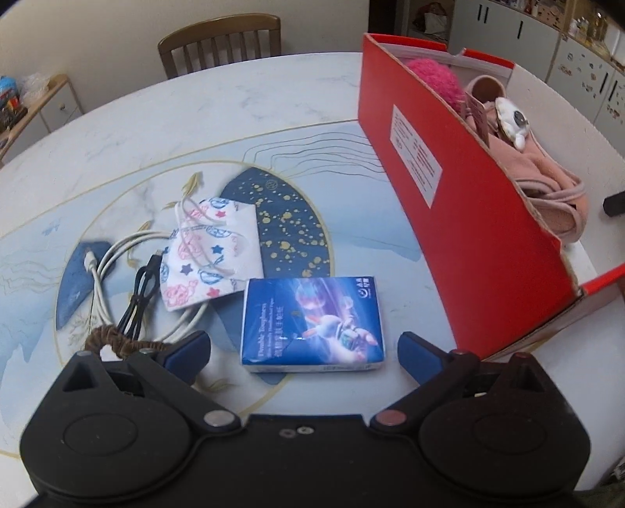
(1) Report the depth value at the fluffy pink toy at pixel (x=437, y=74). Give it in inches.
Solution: 7.6 inches from the camera.
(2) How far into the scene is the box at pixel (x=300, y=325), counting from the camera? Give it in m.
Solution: It's about 0.136 metres away.
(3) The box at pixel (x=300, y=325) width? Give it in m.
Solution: Looks like 0.047 metres.
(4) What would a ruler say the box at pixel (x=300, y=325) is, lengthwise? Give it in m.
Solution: 0.068 metres, roughly.
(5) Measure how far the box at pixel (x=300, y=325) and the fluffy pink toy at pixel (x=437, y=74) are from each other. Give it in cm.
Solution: Best guess: 23.2 centimetres.
